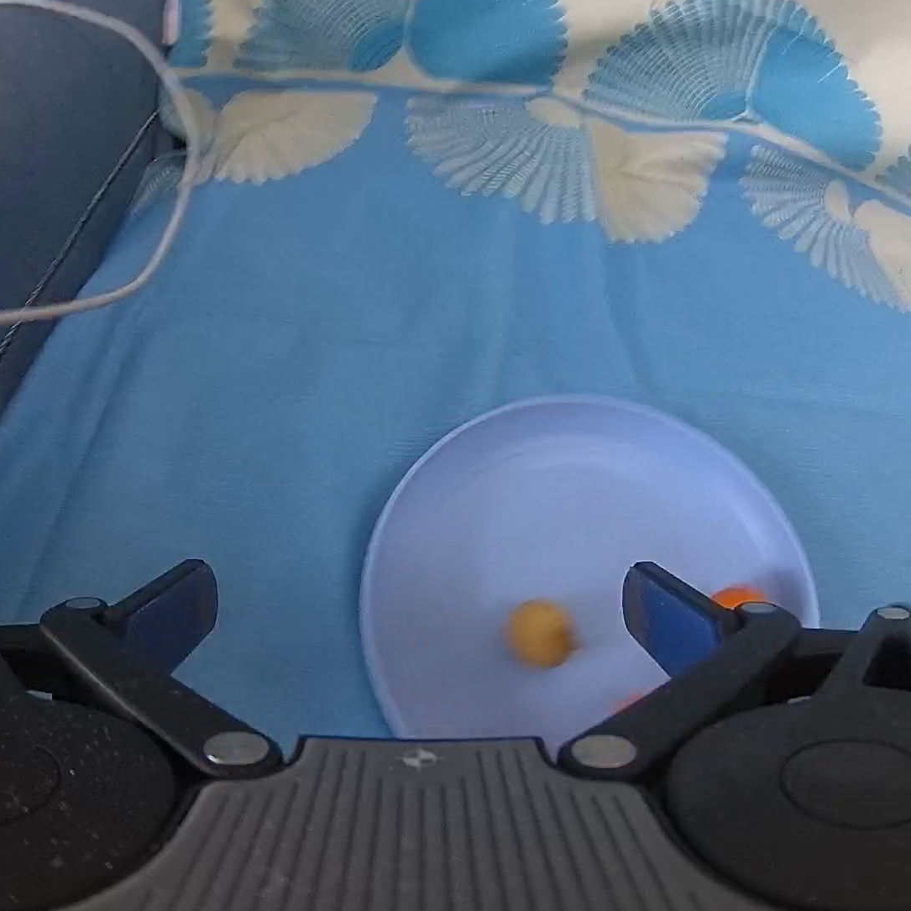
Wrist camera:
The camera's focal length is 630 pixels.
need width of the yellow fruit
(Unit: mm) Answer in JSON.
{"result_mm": 25}
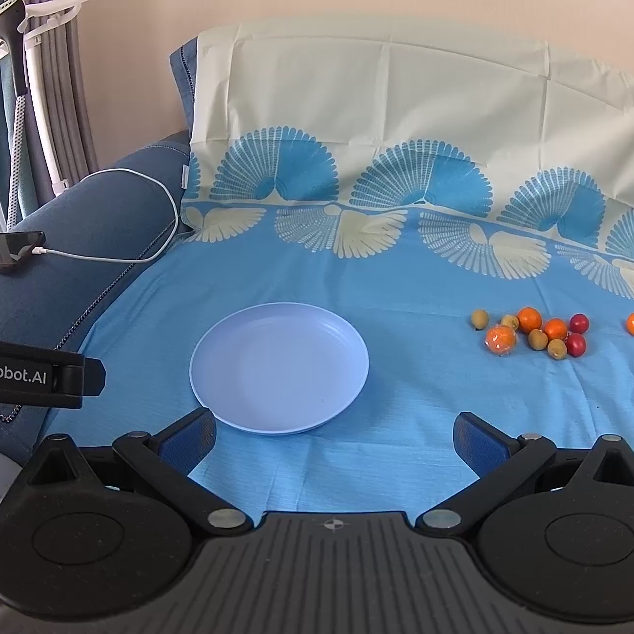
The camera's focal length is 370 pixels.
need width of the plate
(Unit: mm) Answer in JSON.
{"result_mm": 192}
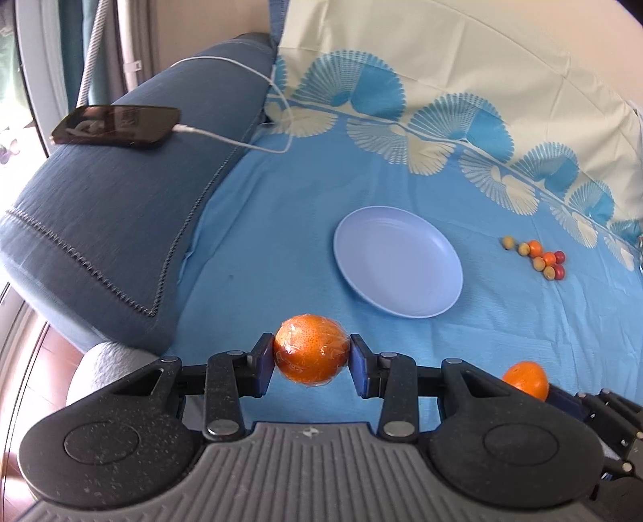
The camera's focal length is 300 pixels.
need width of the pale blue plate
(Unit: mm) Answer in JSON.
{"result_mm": 194}
